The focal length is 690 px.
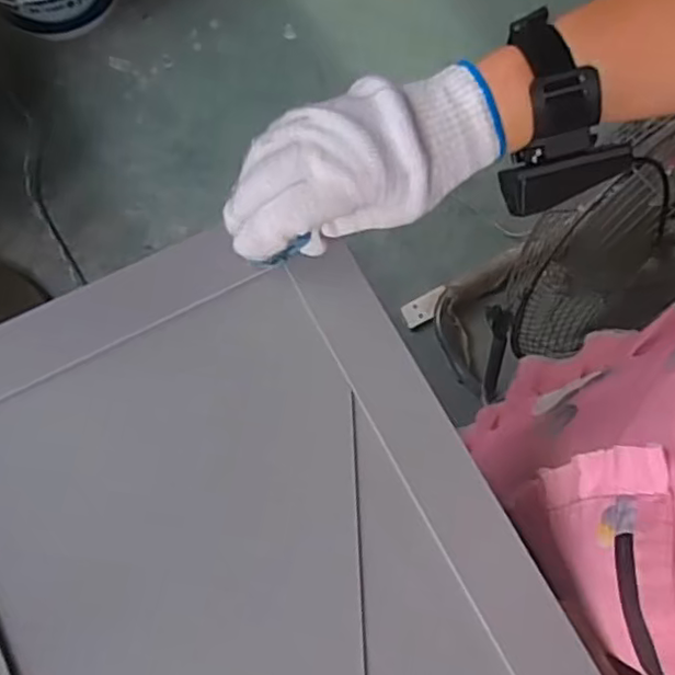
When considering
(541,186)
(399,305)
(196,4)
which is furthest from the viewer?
(196,4)

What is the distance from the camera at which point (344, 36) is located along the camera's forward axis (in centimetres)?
162.2

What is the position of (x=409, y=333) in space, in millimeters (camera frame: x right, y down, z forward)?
(133, -9, 1280)

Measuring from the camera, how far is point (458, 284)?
4.223ft

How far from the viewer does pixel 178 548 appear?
407 mm

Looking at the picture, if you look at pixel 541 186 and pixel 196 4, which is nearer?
pixel 541 186

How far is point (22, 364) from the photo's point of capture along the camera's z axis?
0.40 meters

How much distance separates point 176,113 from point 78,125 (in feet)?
0.68

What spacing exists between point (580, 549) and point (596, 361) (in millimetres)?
220

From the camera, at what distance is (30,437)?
395 mm

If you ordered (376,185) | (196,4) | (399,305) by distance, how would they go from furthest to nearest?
(196,4), (399,305), (376,185)

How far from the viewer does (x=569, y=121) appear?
35.4cm

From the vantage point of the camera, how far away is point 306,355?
426 mm

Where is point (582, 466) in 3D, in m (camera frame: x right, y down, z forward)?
(0.147, 0.077, 0.420)

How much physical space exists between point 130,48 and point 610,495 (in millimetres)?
1536

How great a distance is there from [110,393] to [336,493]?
14.7 cm

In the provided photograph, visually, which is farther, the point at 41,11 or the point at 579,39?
the point at 41,11

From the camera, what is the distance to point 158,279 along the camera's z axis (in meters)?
0.42

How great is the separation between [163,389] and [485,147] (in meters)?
0.23

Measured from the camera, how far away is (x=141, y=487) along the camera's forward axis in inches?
16.07

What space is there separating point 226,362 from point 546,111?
0.23 meters

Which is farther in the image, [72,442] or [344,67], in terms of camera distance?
[344,67]

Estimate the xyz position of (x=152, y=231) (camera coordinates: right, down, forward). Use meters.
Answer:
(-0.362, -0.210, 1.363)
